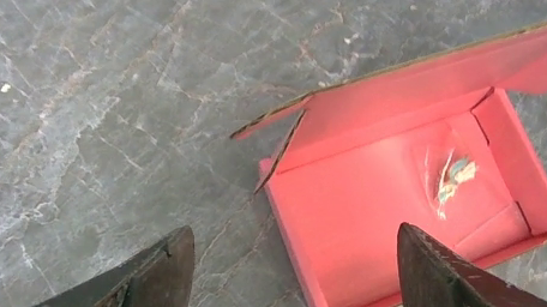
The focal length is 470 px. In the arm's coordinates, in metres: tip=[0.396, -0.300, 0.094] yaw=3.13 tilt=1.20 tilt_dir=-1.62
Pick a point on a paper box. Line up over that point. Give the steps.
Paper box: at (370, 146)
Going straight down, the gripper lands at: (280, 273)
Error right in the picture ~ 0.046 m
Error up in the picture ~ 0.066 m
Picture right, in the arm's axes = (cos(yaw), sin(yaw)) = (cos(3.13), sin(3.13)) = (-1.000, 0.012)
Picture up, in the arm's axes = (-sin(yaw), cos(yaw)) = (-0.012, -1.000)
Move = error right * picture right + error up * picture up = 0.046 * (-1.000, 0.012) + 0.066 * (-0.012, -1.000) = (-0.047, -0.065) m
Goal = tip + move = (0.396, -0.300) + (-0.047, -0.065) = (0.349, -0.365) m
Length of the move = sqrt((-0.047)**2 + (-0.065)**2) = 0.080 m
Lined up before moving (within 0.02 m)? 0.080 >= 0.02, so no
